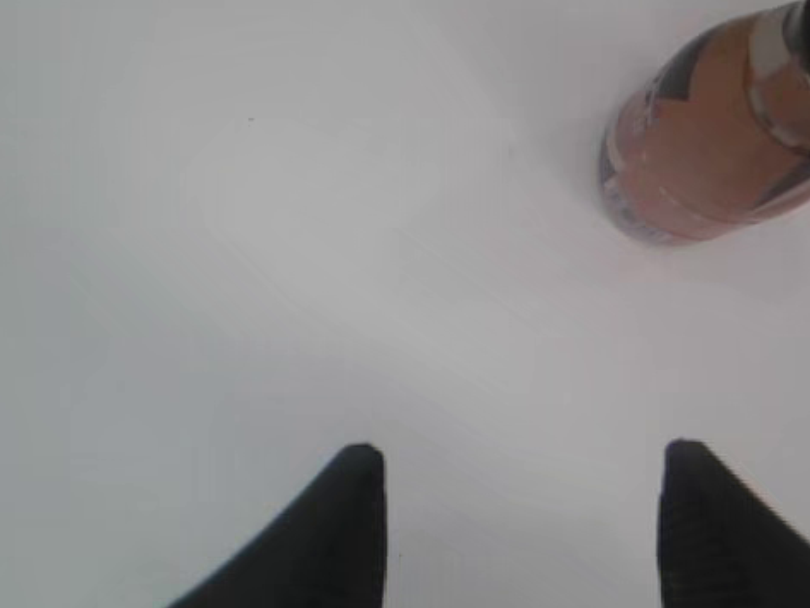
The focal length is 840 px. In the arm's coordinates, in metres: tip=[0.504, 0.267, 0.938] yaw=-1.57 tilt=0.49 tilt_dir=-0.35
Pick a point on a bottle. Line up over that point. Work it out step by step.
Bottle: at (757, 113)
Spot straight below the gripper: (427, 421)
Offset right in the image ≈ 0.067 m
Offset up in the image ≈ 0.080 m
Image right, in the arm's axes = (cos(yaw), sin(yaw)) = (cos(-1.57), sin(-1.57)) = (0.001, -1.000)
Image up, in the arm's axes = (-sin(yaw), cos(yaw)) = (1.000, 0.001)
Move = offset right × image right + offset up × image up = 0.067 × (0.001, -1.000) + 0.080 × (1.000, 0.001) = (0.080, -0.067) m
Goal = tip + move = (0.504, 0.267) + (0.080, -0.067) = (0.584, 0.200) m
Length of the move = √(0.080² + (-0.067)²) = 0.104 m
Lined up before the move (within 0.02 m)? 0.104 ≥ 0.02, so no
